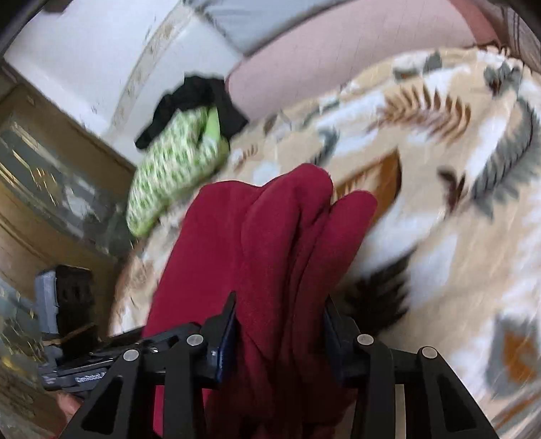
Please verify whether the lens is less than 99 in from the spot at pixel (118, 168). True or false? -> true
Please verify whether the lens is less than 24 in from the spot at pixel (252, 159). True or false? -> true
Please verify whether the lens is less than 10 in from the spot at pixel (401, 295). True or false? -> true
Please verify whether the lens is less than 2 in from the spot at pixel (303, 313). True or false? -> false
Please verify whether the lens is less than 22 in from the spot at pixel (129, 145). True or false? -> false
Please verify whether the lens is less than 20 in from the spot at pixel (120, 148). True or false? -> false
